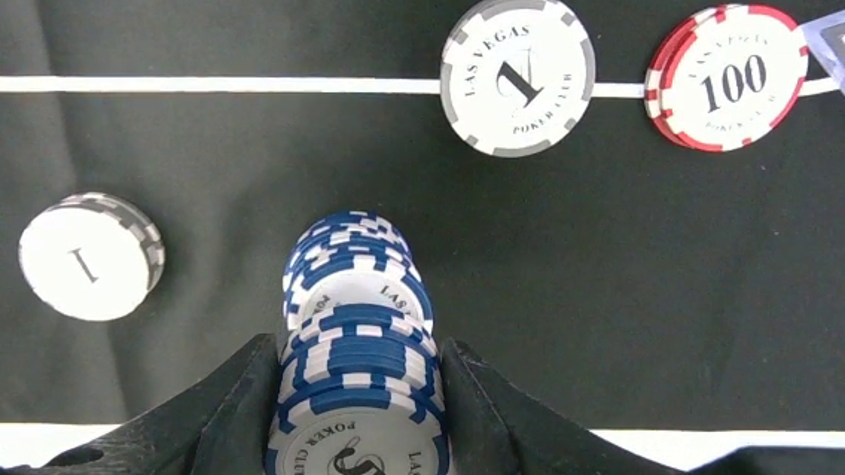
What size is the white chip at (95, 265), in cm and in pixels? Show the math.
Actual span ~ 4.1 cm
Endpoints: (20, 247), (153, 280)
Span in pixels = sqrt((153 - 20)**2 + (280 - 247)**2) = 137 px
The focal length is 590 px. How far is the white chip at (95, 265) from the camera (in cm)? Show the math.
Depth = focal length * actual span / span in pixels = 590 * 4.1 / 137 = 17.7 cm
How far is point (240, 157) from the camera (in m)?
0.180
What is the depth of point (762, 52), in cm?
16.0
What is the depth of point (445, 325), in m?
0.209
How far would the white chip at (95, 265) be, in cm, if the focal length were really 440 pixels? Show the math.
Depth = focal length * actual span / span in pixels = 440 * 4.1 / 137 = 13.2 cm
